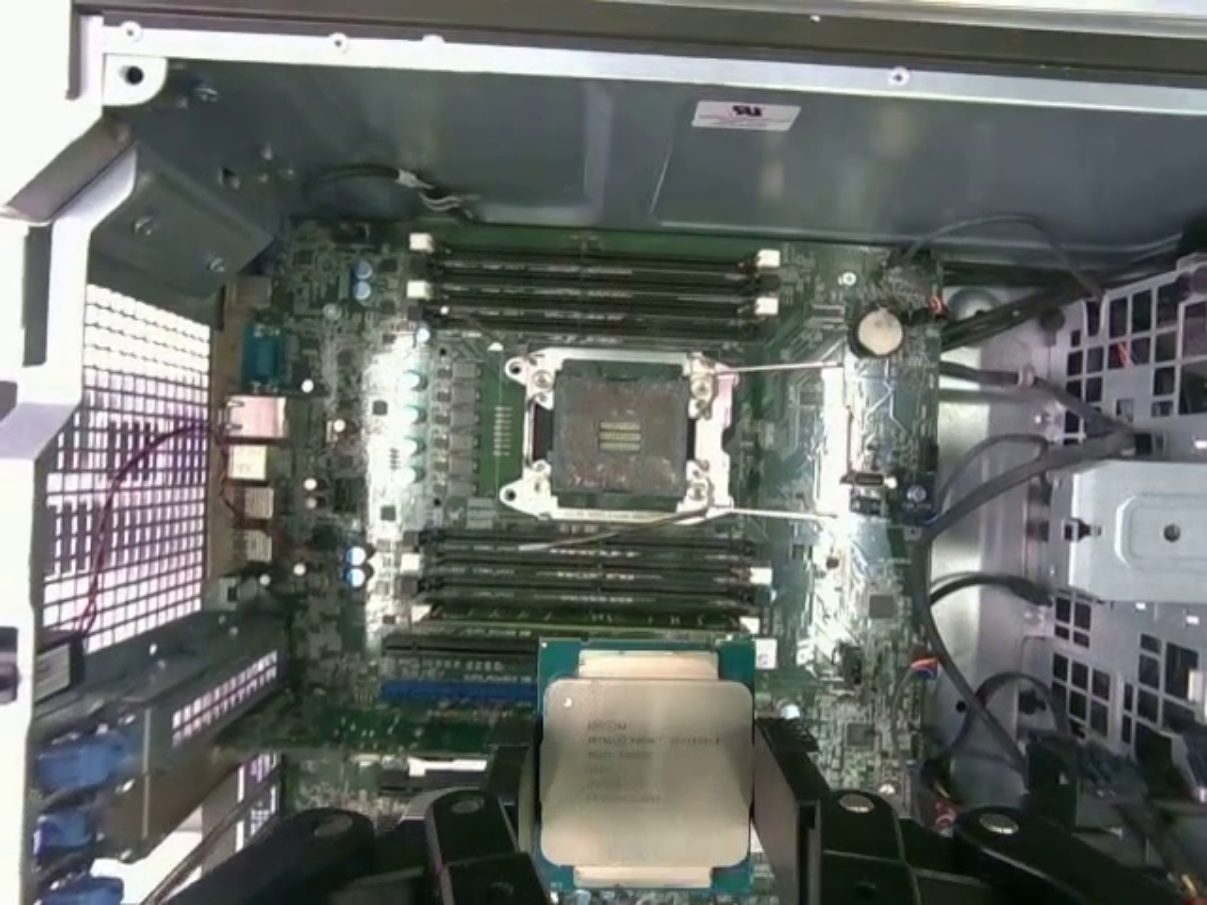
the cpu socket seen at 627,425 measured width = 8.6cm
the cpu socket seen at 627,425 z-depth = 32.9cm
